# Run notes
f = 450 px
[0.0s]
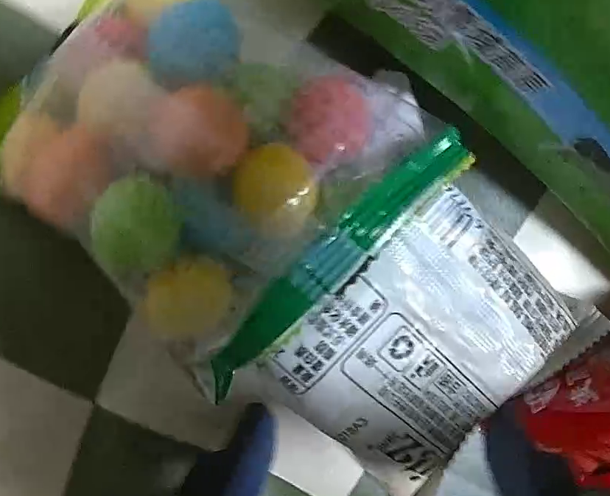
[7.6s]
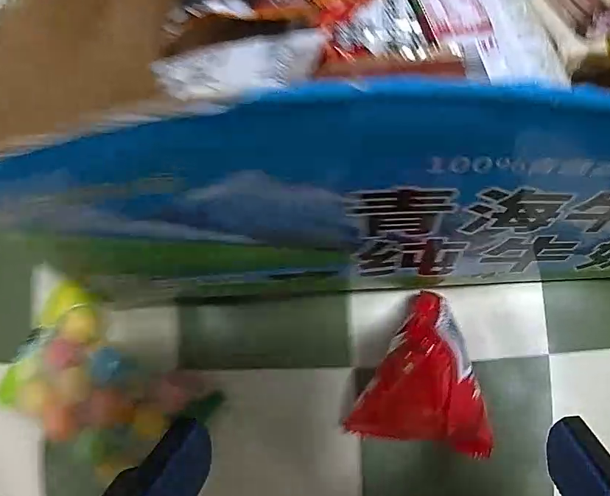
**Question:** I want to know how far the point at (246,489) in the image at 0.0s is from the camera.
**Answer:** The camera is 9.4 centimeters from the point at (246,489) in the image at 0.0s.

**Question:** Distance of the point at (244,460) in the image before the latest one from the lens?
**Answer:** Close to 9.7 centimeters.

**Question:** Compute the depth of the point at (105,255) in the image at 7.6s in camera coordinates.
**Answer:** That's 13.8 centimeters.

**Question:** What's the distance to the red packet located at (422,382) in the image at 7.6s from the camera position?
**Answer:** 14.2 centimeters.

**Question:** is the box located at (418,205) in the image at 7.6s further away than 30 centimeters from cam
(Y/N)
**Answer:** N.

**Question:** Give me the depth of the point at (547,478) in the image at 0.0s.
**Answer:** Roughly 8.1 centimeters.

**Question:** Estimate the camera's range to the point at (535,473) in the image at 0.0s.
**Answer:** That's 8.3 centimeters.

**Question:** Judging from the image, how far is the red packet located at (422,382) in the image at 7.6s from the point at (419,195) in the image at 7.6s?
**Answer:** That's roughly 7.2 centimeters.

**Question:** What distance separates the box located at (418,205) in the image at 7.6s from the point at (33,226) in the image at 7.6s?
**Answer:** About 10.6 centimeters apart.

